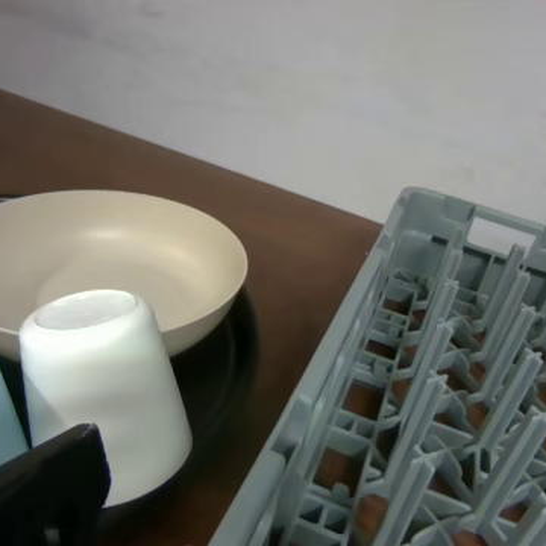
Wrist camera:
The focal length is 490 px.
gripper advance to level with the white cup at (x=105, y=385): 10.4 cm
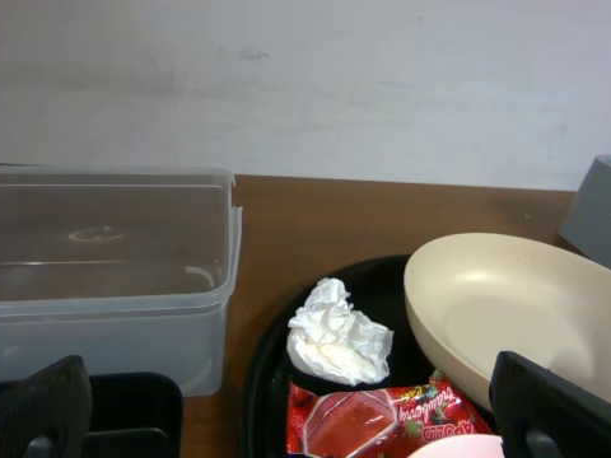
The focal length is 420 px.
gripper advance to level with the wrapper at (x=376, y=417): 9.7 cm
